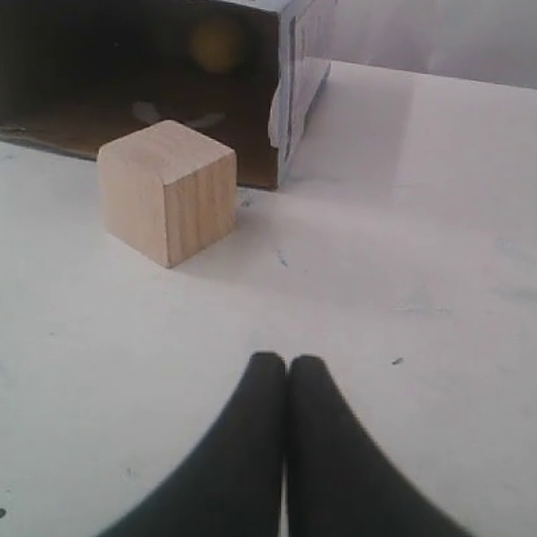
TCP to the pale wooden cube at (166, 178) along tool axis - 25.5 centimeters.
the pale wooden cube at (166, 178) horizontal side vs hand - Left.
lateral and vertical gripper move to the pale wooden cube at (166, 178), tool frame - Left by 6.5 centimeters / down by 2.9 centimeters.
